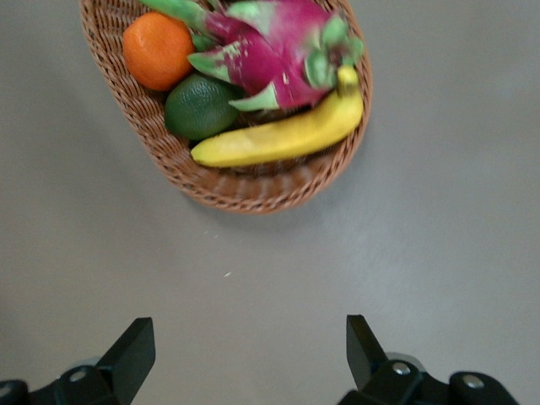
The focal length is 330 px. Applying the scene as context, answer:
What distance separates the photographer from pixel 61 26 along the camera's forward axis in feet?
1.298

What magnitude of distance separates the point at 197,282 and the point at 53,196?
0.222m

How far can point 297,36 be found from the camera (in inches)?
10.45

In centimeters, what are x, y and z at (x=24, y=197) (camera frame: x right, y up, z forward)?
(-32.9, 0.9, 43.1)

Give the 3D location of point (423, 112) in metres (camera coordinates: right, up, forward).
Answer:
(0.178, 0.107, 0.379)

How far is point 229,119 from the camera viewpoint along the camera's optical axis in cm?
34.2

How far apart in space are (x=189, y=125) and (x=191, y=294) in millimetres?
225

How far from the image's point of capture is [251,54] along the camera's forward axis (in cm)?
28.2

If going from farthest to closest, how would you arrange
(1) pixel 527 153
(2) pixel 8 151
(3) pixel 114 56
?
(2) pixel 8 151
(1) pixel 527 153
(3) pixel 114 56

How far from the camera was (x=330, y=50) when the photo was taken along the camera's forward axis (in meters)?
0.270

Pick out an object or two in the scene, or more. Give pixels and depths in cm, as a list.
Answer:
- wicker basket (253,198): 34.1 cm
- yellow banana (279,136): 33.3 cm

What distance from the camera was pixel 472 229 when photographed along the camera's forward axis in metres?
0.393

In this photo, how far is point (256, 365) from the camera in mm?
439

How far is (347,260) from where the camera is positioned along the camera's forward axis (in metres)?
0.410

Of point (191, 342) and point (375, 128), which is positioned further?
point (191, 342)

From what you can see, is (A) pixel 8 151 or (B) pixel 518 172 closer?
(B) pixel 518 172

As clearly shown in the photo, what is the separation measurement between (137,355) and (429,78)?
1.302 feet

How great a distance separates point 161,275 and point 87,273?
10.4 cm
